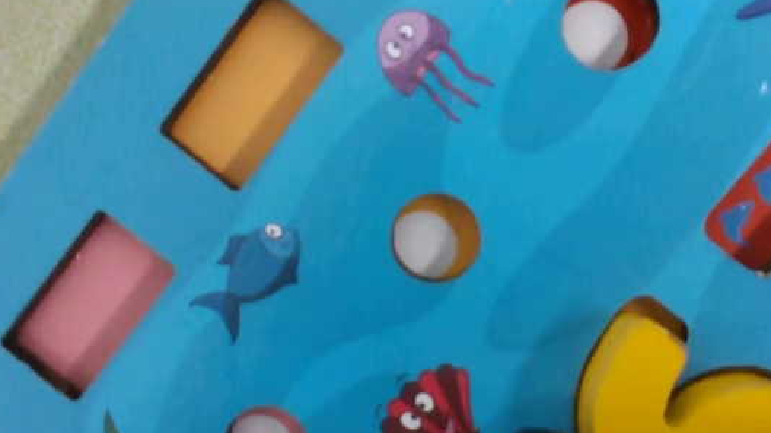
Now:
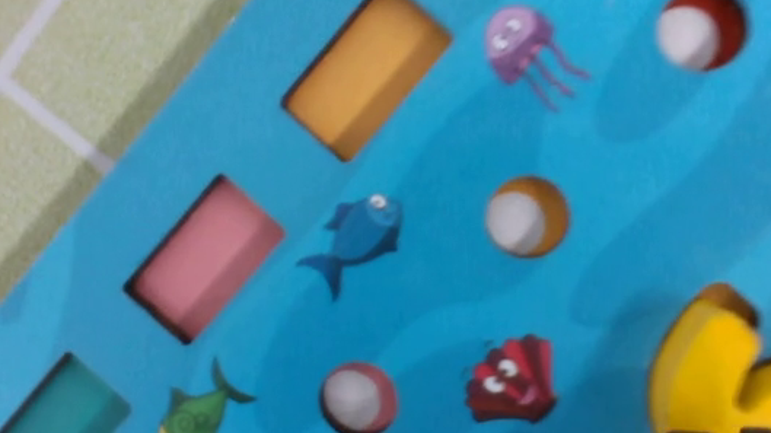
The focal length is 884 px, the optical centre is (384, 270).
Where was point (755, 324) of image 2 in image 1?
[682, 338]
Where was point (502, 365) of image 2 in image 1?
[418, 399]
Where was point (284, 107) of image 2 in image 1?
[166, 133]
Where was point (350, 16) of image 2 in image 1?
[230, 31]
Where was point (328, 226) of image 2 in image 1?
[222, 261]
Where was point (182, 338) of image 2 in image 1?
[71, 393]
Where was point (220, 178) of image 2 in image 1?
[101, 215]
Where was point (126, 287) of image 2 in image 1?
[5, 341]
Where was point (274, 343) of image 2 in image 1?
[171, 391]
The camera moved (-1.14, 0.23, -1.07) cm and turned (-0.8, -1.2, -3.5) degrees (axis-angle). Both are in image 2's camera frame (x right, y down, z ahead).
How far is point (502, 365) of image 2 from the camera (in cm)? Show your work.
Same point in image 1: (418, 399)
Lens distortion: small
Corrected for the turn = (418, 399) rotated by (0.8, 1.2, 3.5) degrees = (429, 389)
Parallax in x = 429 - 502 = -73 px
Pixels from centre = 429 - 384 = 45 px
Depth = (focal length * move right - pixels from centre * move ahead) / parallax = (884 * (-1.14) - 45 * (-1.07)) / (-73) = (-1007.76 - (-48.15)) / (-73) = -959.61 / (-73) = 13.1 cm
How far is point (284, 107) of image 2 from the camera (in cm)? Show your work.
Same point in image 1: (166, 133)
Lens distortion: small
Corrected for the turn = (166, 133) rotated by (0.8, 1.2, 3.5) degrees = (194, 109)
Parallax in x = 194 - 284 = -90 px
Pixels from centre = 194 - 384 = -190 px
Depth = (focal length * move right - pixels from centre * move ahead) / parallax = (884 * (-1.14) - (-190) * (-1.07)) / (-90) = (-1007.76 - 203.3) / (-90) = -1211.06 / (-90) = 13.5 cm
